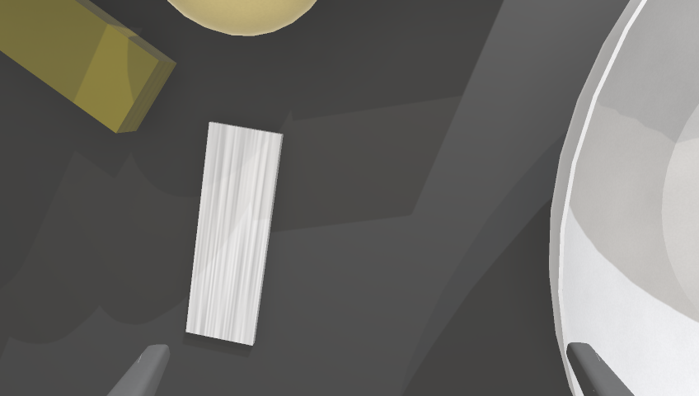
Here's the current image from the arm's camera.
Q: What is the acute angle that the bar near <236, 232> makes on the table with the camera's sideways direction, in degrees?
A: approx. 81 deg
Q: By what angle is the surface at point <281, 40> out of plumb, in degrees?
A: approx. 90 deg
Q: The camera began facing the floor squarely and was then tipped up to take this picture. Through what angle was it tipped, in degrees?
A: approx. 12 deg
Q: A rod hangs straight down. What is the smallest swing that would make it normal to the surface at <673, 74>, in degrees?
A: approx. 38 deg
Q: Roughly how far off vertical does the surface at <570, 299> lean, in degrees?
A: approx. 33 deg
